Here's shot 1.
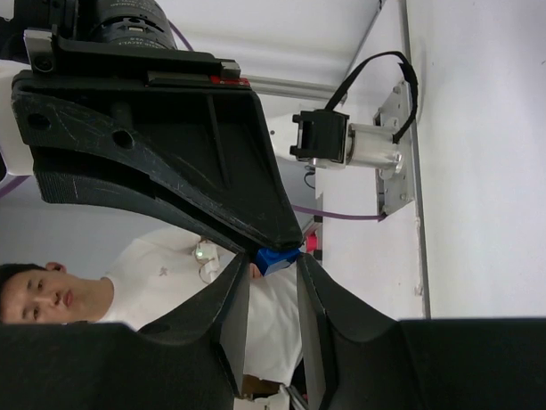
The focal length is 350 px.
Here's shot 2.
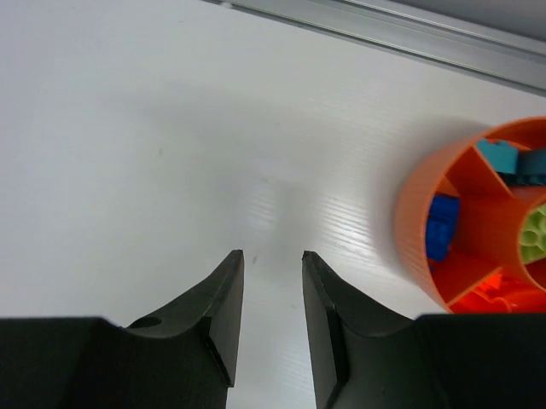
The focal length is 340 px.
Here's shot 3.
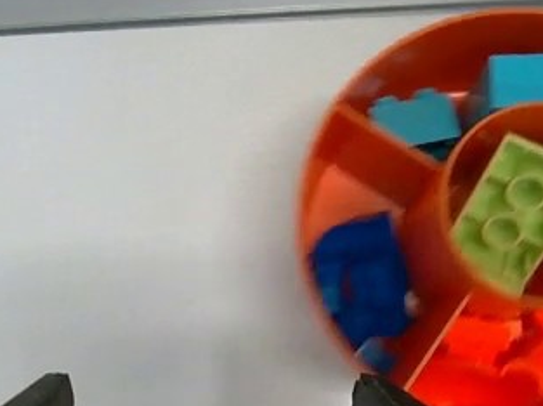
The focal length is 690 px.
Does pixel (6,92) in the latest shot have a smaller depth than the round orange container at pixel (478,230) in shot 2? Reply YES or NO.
NO
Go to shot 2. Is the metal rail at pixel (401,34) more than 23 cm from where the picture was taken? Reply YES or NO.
YES
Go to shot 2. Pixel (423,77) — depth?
29.3 cm
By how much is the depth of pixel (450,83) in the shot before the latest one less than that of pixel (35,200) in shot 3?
4.6 cm
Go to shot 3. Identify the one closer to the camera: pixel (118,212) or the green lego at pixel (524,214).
the green lego at pixel (524,214)
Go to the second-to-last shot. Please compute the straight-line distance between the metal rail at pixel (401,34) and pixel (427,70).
4.2 cm
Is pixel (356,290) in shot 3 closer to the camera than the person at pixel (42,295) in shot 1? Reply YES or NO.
YES
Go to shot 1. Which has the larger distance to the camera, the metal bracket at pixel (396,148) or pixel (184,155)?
the metal bracket at pixel (396,148)
